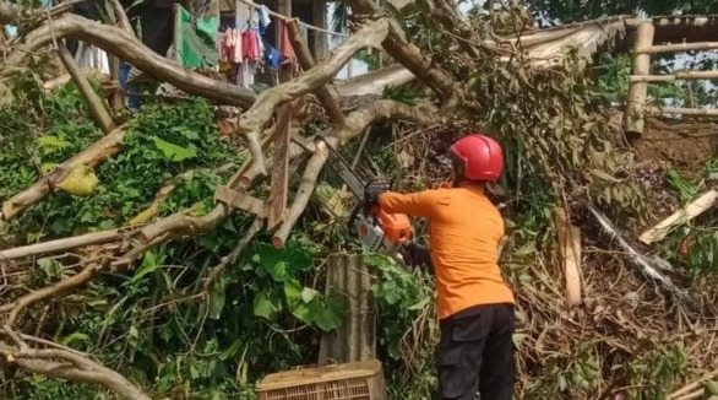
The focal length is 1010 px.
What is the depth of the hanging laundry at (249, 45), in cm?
1183.6
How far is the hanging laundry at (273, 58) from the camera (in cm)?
1214.1
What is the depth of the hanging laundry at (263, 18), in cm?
1239.5
